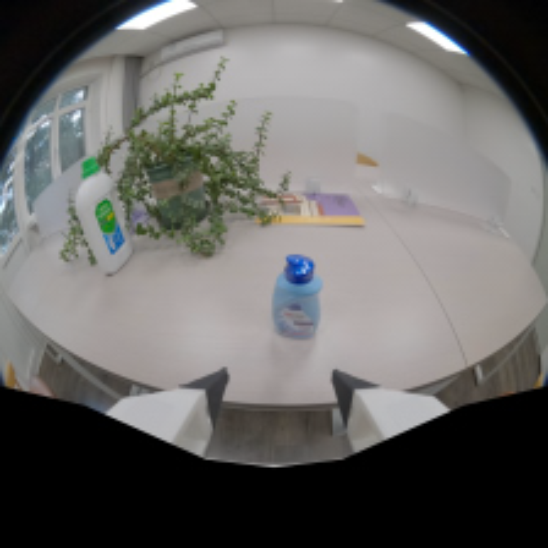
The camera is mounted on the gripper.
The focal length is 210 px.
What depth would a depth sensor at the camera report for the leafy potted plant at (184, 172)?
37.2 centimetres.
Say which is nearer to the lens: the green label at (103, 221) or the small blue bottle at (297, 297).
The small blue bottle.
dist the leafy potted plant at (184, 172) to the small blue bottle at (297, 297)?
35.1 centimetres.
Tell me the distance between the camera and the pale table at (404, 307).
28.0 centimetres.
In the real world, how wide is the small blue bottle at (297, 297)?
4.5 centimetres.
